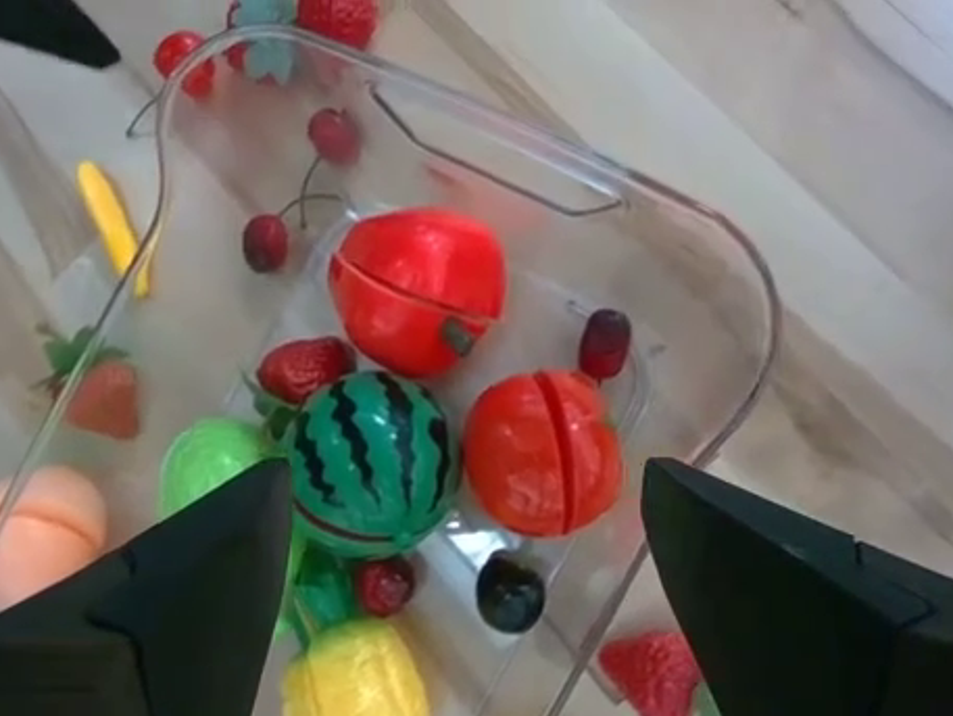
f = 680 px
The picture puts the lime-green fruit at a depth of 23.2 centimetres.
The width of the red apple is 5.8 centimetres.
The breadth of the red tomato is about 4.8 centimetres.
The depth of the striped watermelon is 20.7 centimetres.
